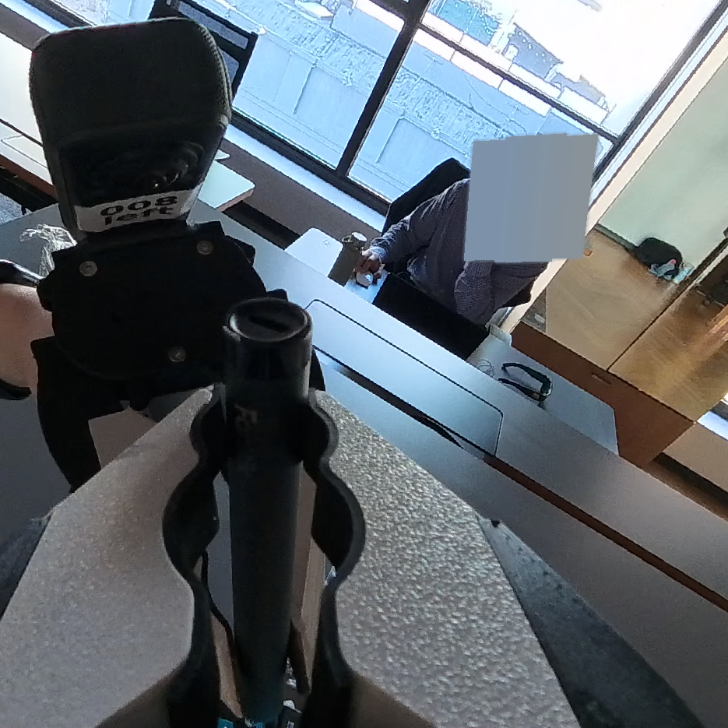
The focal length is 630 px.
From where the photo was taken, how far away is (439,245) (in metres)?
2.363

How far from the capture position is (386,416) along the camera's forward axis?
633 millimetres

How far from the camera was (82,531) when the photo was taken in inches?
3.35

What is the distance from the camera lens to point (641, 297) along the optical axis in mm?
3124

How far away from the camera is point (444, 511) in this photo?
96 millimetres

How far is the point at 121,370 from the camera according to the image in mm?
194

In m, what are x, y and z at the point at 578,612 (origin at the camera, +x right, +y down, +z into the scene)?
(0.026, 0.032, 0.080)

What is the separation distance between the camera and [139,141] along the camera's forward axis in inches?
5.69

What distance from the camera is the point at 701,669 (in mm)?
560

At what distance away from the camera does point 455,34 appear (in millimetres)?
3412
